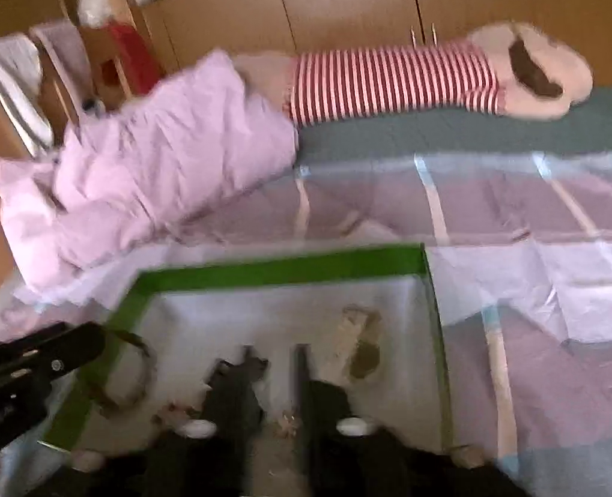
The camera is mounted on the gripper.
Input: what is the distance from camera to the spot at pixel (x=284, y=182) minus the distance to the spot at pixel (x=115, y=414)
Output: 34 centimetres
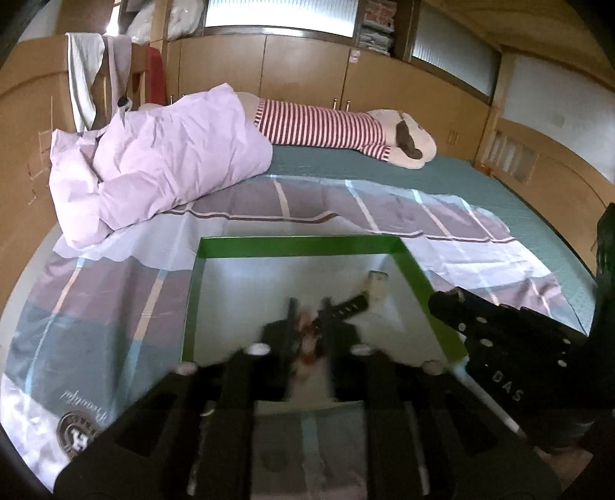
Input: what is the distance from camera to the spot at pixel (x=143, y=75) minus the distance to the spot at pixel (x=218, y=136)
Output: 10 centimetres
